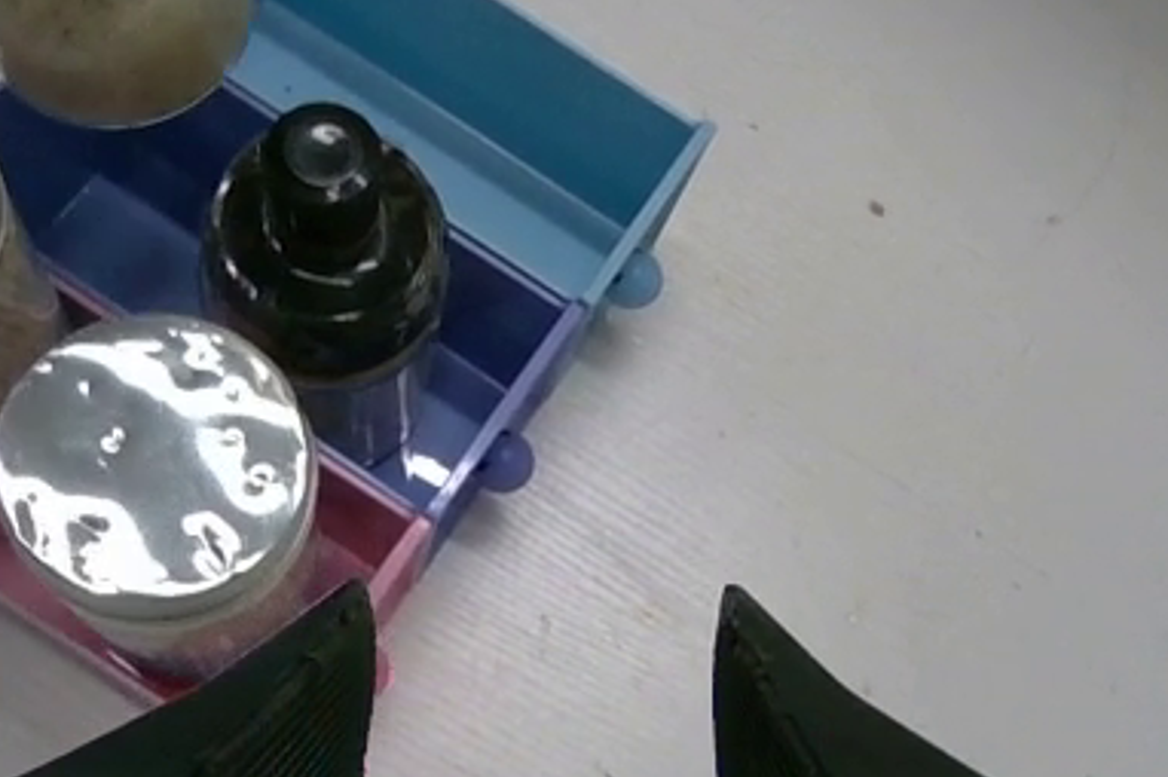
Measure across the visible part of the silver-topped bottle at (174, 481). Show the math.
Physical span ≈ 5.6 cm
Edges: (54, 590), (285, 381)
Apparent span = √((285 - 54)² + (590 - 381)²) = 312 px
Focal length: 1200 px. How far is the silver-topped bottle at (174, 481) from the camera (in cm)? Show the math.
Distance = focal length × physical span / apparent span = 1200 × 5.6 / 312 = 21.5 cm
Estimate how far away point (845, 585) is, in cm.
40.3
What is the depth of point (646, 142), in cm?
37.8
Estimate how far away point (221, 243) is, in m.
0.279
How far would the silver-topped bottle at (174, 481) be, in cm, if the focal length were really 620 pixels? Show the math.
Distance = focal length × physical span / apparent span = 620 × 5.6 / 312 = 11.1 cm
